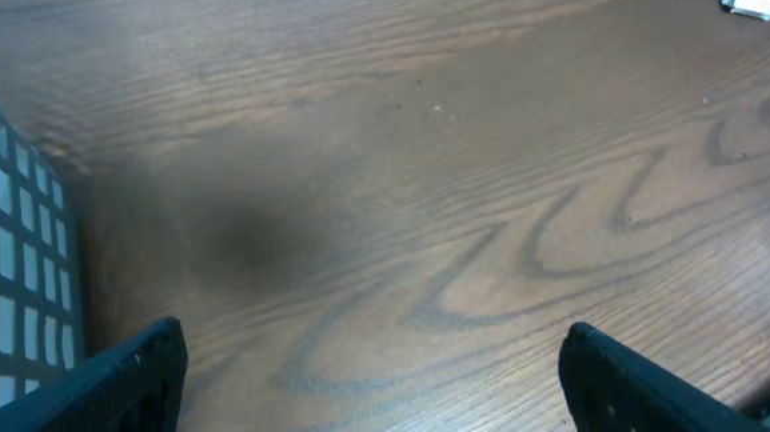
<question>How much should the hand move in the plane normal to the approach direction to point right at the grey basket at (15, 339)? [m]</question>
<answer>Left: 0.167 m / down: 0.077 m.</answer>
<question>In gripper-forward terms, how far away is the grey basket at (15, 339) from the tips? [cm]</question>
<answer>7.8 cm.</answer>
